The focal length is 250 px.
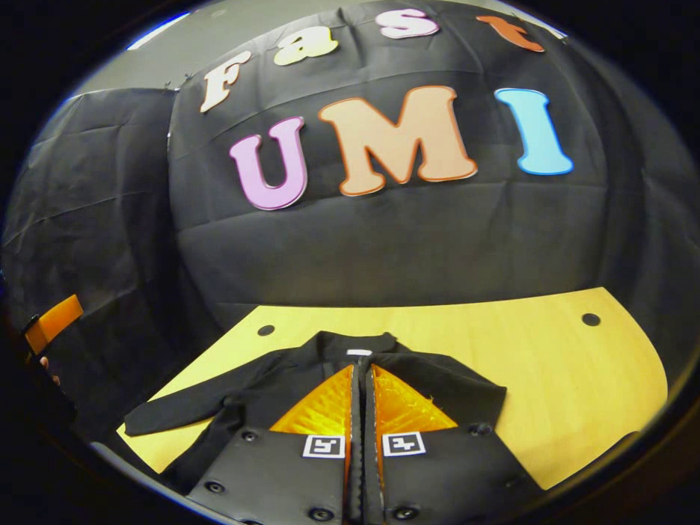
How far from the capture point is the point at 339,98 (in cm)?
56.0

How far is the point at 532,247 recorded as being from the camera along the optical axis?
0.553 metres

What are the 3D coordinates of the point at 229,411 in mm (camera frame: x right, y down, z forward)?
(-227, 307, 336)

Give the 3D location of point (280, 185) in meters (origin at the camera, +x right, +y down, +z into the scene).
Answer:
(-0.213, -0.277, 0.717)

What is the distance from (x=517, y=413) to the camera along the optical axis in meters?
0.238

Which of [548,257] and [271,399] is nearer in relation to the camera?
[271,399]

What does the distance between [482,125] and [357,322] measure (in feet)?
2.296

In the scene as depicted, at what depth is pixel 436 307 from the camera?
0.622m

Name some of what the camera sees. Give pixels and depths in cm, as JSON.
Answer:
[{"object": "black jacket", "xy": [300, 381], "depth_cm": 44.1}, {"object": "yellow table", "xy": [553, 366], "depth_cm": 29.4}]

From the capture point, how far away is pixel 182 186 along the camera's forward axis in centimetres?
85.6

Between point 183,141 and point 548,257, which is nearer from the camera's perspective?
point 548,257

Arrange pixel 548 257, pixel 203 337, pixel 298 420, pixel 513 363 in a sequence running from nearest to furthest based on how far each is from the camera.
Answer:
pixel 298 420 → pixel 513 363 → pixel 548 257 → pixel 203 337

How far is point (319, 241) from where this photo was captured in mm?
752

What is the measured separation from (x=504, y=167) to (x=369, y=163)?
0.367 m

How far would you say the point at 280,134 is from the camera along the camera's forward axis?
65.1cm

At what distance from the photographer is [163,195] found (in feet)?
2.857

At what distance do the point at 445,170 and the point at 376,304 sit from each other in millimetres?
494

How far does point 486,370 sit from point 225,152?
1.047m
